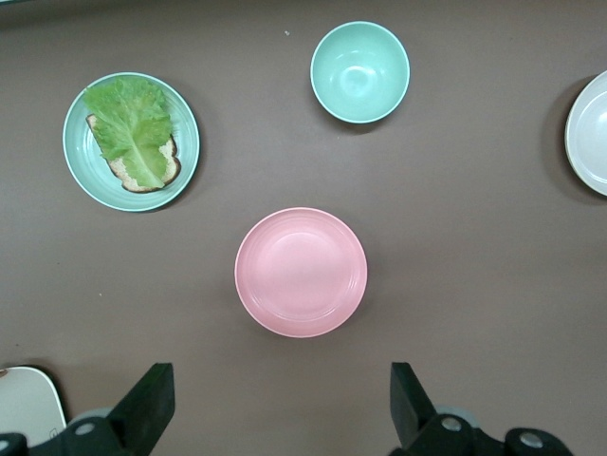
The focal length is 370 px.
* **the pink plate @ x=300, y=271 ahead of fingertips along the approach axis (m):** 0.407
